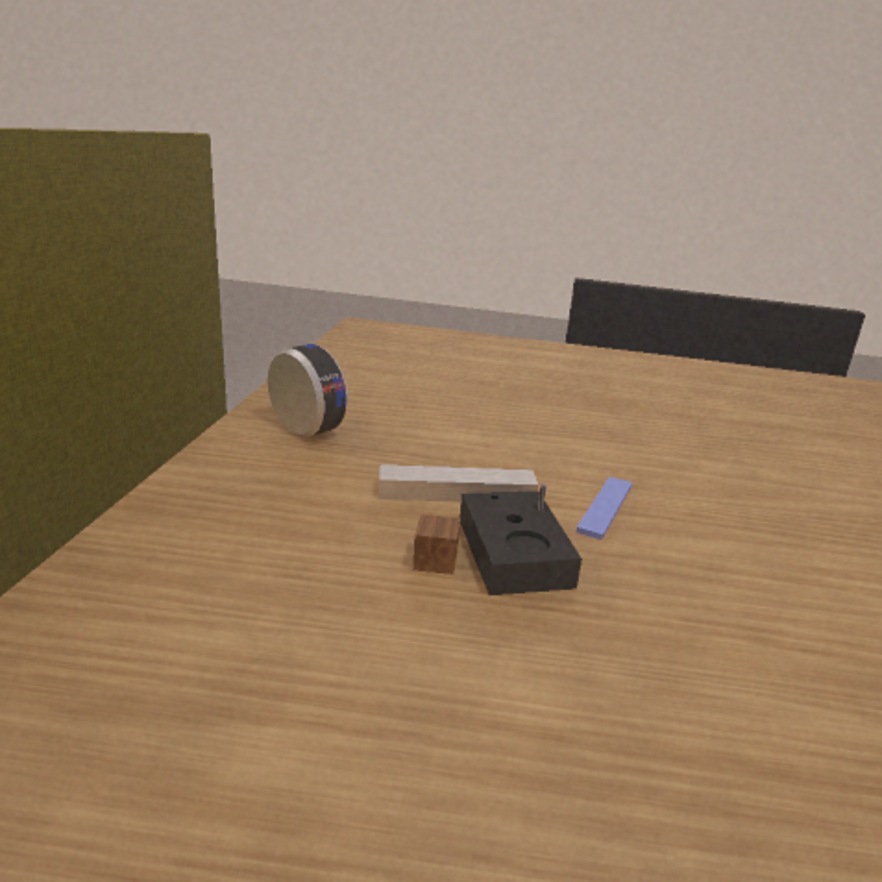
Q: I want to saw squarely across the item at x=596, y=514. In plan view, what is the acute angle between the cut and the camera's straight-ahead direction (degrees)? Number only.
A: 63
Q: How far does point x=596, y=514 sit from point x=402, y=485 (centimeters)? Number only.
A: 16.1
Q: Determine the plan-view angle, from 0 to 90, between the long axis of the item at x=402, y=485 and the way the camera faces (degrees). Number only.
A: 86
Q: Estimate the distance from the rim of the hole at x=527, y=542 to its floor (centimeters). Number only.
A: 0.5
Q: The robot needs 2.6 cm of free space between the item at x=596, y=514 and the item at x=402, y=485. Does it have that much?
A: Yes
